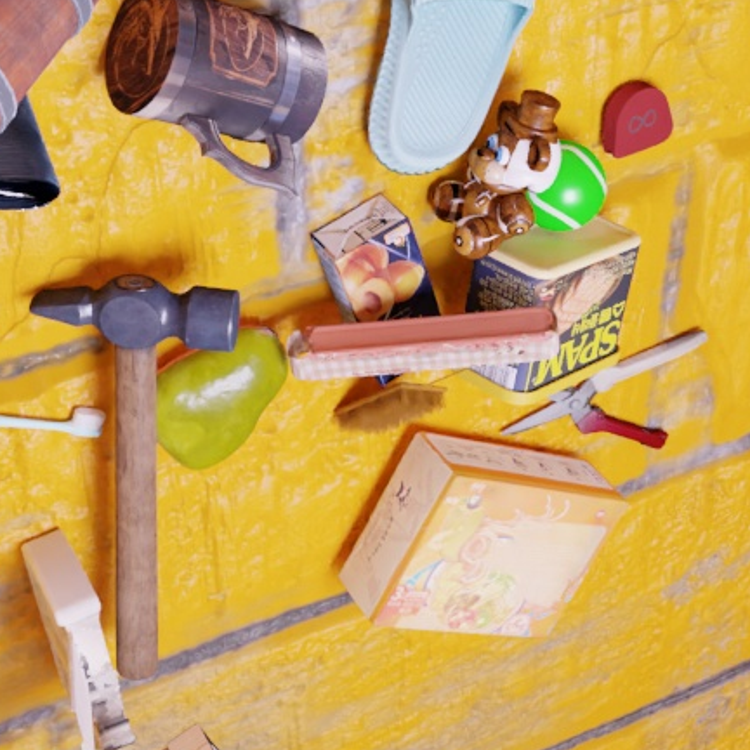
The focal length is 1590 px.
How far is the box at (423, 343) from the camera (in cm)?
107.8
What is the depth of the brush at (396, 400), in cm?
115.1
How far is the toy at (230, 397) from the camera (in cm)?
108.9
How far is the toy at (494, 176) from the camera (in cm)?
108.5
